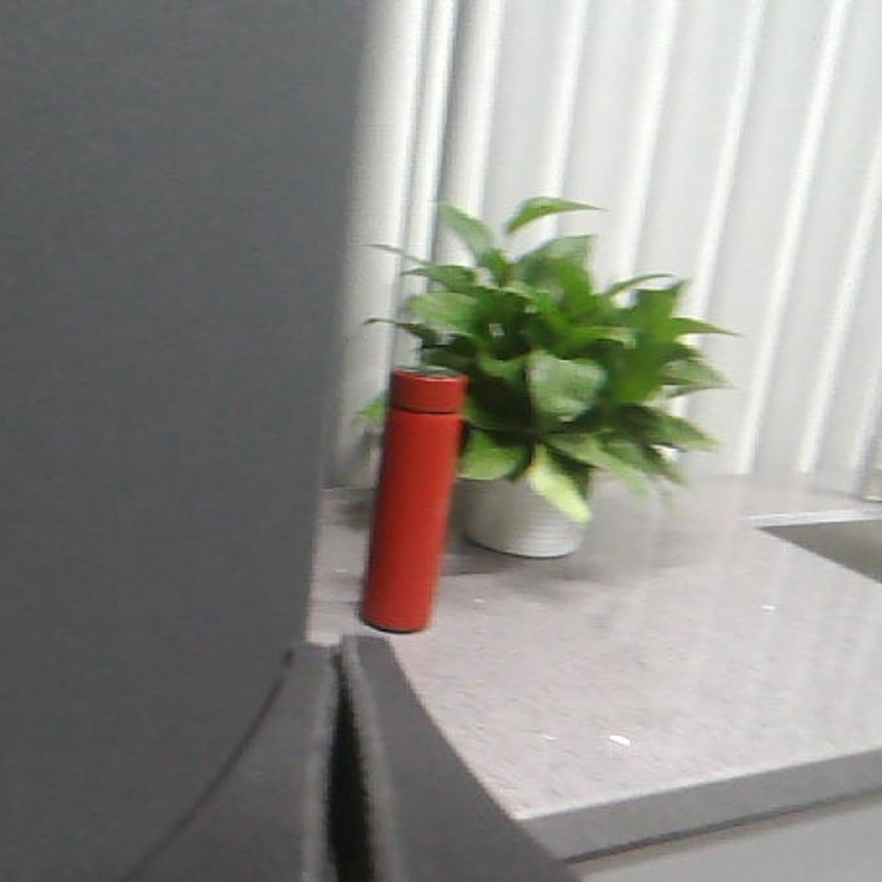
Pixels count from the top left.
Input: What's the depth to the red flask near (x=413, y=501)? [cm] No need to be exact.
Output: 78 cm.
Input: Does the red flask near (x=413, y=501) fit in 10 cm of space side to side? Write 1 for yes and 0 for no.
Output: 1
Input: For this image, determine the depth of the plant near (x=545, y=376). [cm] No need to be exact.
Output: 87 cm.
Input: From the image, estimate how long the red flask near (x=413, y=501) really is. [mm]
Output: 227 mm.
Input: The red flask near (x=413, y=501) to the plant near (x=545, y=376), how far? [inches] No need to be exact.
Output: 8 in.
